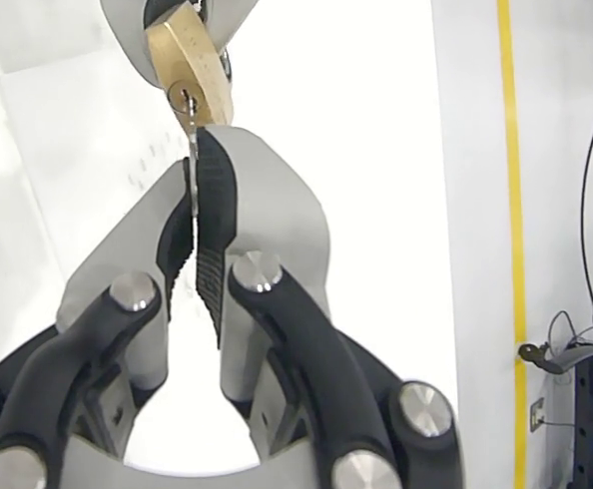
> Need to know the nearer one: the spot at (515, 125) or the spot at (47, 20).
the spot at (47, 20)
> how far away is the spot at (271, 9) from the camera in this shot
[inches]
around 13.6 in
> What is the depth separation between the spot at (99, 47) and the spot at (564, 89), the farther of the two in inches?
around 80.9 in
